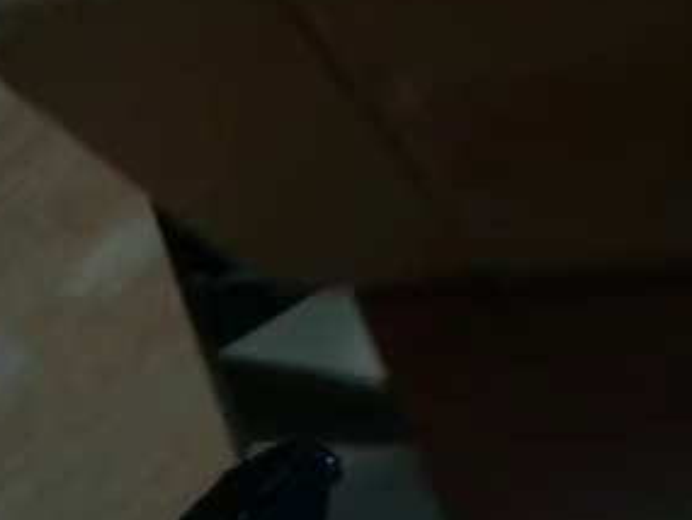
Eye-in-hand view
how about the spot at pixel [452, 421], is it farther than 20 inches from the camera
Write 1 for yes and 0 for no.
0

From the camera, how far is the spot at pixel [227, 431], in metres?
Close to 0.239 metres.

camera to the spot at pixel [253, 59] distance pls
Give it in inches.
It's about 6.5 inches away.

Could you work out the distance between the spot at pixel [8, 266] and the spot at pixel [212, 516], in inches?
Just about 9.0 inches.

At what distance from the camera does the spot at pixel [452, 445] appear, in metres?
0.221 metres or so.

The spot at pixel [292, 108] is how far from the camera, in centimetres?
I'd say 17.6 centimetres.

